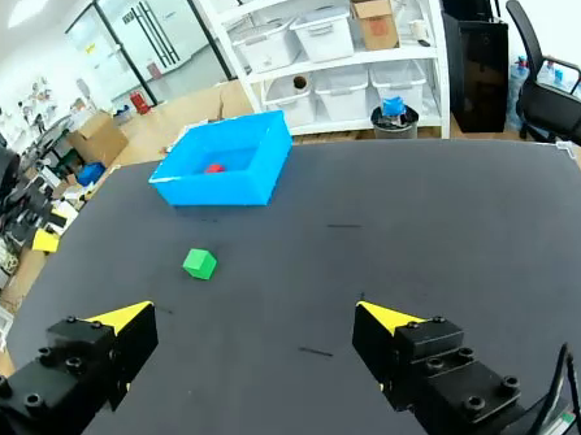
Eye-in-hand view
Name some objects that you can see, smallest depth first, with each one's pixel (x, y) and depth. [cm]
green cube: [200, 264], 35.2 cm
blue box: [237, 161], 53.2 cm
white plastic storage bin: [324, 34], 108.3 cm
trash can: [384, 127], 123.5 cm
white plastic storage bin: [271, 46], 124.3 cm
white plastic storage bin: [406, 79], 125.2 cm
white metal shelf: [303, 65], 126.9 cm
white plastic storage bin: [342, 91], 135.3 cm
white plastic storage bin: [298, 105], 151.7 cm
brown cardboard box: [99, 139], 296.1 cm

